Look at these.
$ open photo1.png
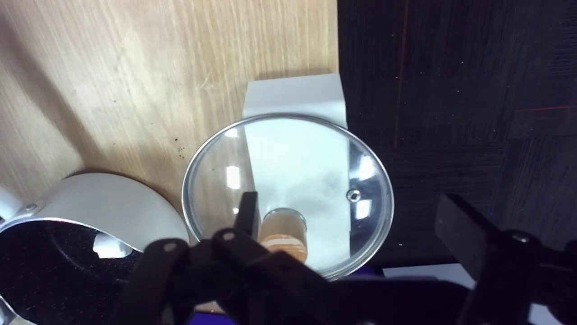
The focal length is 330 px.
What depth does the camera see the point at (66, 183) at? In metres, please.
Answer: 0.321 m
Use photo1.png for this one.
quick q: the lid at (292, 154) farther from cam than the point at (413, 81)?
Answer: no
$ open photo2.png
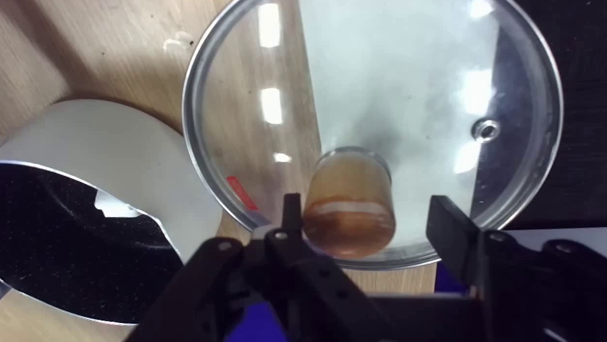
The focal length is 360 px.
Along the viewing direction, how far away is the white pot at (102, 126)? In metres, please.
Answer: 0.232 m
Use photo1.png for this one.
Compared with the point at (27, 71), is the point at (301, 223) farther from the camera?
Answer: no
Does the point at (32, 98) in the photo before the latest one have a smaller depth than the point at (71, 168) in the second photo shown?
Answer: no
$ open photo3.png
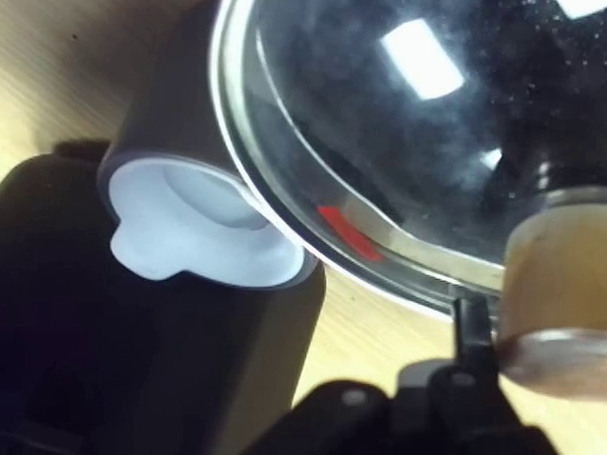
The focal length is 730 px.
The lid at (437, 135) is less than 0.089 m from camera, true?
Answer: no
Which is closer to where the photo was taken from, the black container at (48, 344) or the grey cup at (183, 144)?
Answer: the grey cup
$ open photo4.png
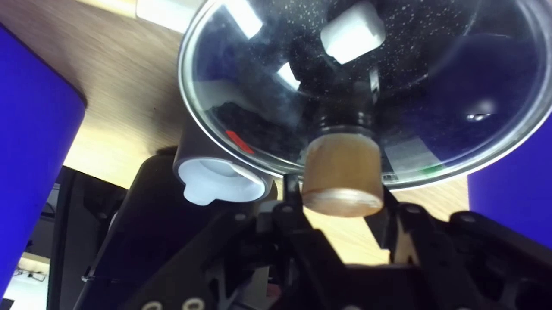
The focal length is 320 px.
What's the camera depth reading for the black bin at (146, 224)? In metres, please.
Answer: 0.326 m
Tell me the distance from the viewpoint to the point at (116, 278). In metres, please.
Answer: 0.292 m
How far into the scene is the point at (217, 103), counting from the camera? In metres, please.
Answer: 0.161 m
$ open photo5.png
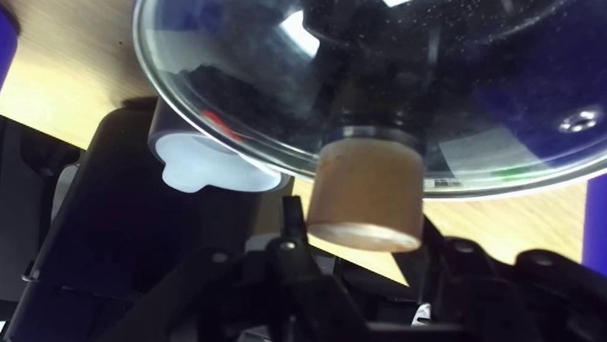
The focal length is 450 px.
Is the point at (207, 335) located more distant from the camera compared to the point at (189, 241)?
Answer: no
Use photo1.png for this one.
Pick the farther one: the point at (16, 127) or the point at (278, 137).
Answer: the point at (16, 127)
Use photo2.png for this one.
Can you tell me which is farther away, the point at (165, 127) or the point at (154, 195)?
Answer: the point at (165, 127)
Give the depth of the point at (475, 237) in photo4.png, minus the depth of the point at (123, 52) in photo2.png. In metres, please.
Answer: -0.127 m
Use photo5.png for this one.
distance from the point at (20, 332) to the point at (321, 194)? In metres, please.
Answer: 0.255 m
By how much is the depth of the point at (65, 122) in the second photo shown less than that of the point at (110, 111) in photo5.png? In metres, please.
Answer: 0.185 m
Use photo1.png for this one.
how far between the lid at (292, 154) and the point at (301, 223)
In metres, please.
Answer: 0.054 m
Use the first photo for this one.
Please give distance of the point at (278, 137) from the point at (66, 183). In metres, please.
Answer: 0.227 m
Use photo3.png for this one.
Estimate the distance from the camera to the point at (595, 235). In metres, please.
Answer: 0.142 m
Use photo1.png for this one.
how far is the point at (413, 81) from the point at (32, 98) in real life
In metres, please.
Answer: 0.911 m
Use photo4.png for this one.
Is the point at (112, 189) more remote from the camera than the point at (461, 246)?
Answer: yes
